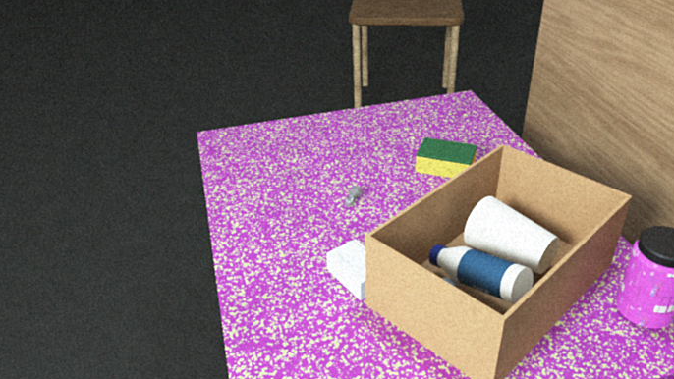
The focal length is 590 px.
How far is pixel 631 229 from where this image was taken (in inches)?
42.87

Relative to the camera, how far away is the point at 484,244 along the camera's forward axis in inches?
32.08

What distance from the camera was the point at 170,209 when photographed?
2.04 metres

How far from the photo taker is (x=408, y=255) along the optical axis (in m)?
0.80

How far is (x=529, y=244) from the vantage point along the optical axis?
0.77 m

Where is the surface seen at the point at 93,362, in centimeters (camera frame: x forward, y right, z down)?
(151.2, -62.0, 44.4)

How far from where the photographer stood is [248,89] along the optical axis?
2817 mm

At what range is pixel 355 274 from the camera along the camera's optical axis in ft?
2.58

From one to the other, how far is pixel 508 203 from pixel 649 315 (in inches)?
10.70

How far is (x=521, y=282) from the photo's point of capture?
27.33 inches

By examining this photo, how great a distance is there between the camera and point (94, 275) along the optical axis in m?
1.78

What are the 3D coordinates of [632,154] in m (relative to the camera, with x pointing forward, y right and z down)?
(1.052, 0.540, -0.064)

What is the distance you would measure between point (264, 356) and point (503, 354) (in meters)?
0.29

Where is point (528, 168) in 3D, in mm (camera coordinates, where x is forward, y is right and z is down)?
(858, 283, -31)

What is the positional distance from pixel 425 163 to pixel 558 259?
29.1 cm

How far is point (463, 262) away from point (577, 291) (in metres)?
0.16

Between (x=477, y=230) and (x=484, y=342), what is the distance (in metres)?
0.22

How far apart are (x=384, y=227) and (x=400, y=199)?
25.2cm
